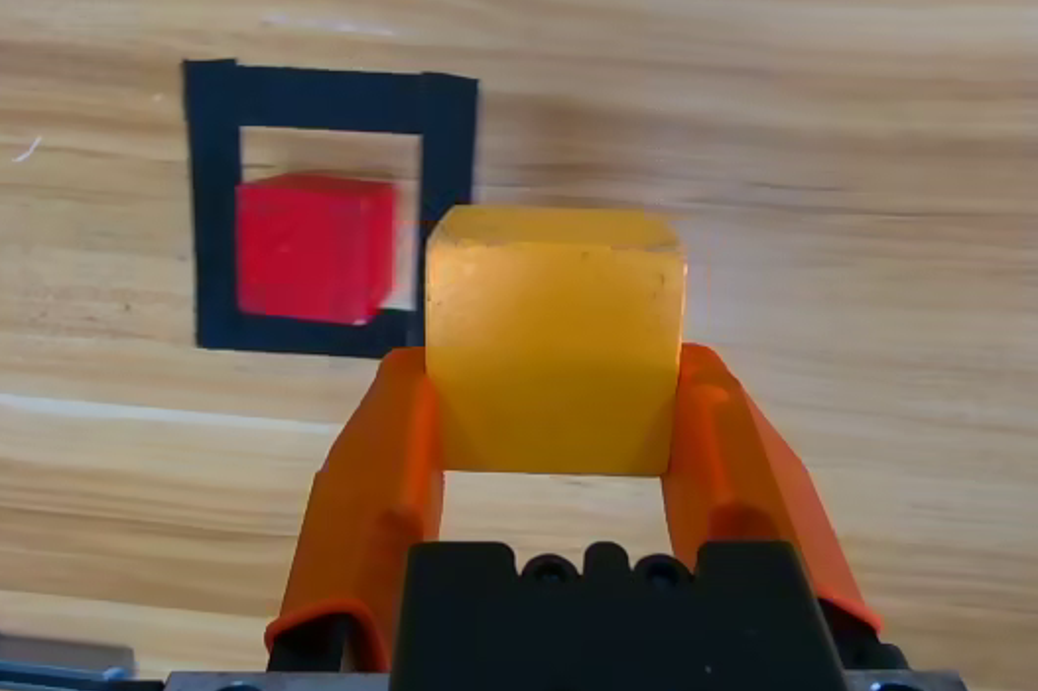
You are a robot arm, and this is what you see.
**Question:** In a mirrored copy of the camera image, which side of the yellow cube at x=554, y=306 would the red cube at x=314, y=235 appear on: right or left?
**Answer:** Right.

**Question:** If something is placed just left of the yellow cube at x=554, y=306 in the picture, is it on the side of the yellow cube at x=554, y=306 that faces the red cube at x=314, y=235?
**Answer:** Yes.

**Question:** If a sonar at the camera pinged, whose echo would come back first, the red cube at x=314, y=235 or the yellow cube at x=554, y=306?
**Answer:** The yellow cube.

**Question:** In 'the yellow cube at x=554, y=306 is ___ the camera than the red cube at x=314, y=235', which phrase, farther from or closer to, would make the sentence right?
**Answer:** Closer to.

